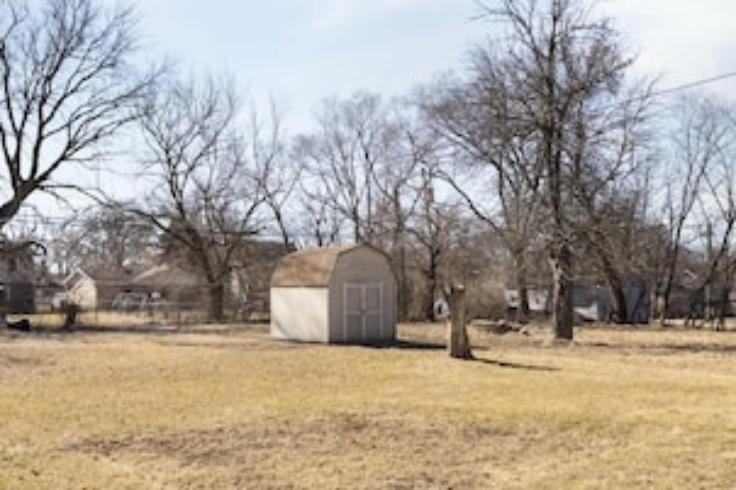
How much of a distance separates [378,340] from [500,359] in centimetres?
618

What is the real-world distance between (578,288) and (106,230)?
32.1 meters

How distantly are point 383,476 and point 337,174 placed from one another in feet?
130

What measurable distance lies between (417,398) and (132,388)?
497cm

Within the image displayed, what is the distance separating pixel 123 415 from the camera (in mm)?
9944

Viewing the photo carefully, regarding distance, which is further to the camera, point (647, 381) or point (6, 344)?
point (6, 344)

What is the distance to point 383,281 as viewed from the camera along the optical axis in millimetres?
24389

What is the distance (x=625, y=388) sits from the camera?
1248 cm

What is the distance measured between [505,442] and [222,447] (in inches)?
123

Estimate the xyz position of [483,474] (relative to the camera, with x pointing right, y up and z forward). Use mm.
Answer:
(1064, -2145, 6919)

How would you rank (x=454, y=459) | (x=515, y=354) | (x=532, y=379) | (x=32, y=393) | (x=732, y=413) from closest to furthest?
(x=454, y=459) < (x=732, y=413) < (x=32, y=393) < (x=532, y=379) < (x=515, y=354)

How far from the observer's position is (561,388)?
12.6 metres

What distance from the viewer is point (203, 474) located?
271 inches

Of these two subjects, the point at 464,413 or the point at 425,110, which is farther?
the point at 425,110

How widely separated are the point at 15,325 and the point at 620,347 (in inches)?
957

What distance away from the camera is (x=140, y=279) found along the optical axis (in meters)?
62.3

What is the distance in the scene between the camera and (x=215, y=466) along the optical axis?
7.17 m

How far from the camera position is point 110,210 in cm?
3724

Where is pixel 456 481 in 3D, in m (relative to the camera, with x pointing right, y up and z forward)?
(0.79, -2.14, 6.66)

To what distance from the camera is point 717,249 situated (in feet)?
141

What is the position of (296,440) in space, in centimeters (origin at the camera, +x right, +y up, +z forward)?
(-84, -227, 849)

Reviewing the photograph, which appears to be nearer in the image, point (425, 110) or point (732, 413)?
point (732, 413)

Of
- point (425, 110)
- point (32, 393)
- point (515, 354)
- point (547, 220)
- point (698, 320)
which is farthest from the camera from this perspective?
point (698, 320)
